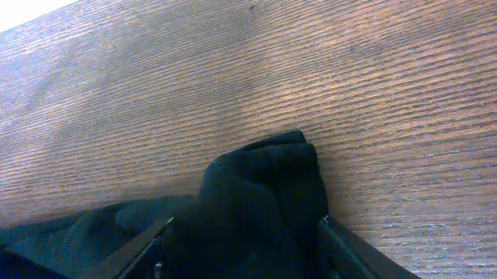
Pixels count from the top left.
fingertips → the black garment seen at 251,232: 1 centimeter
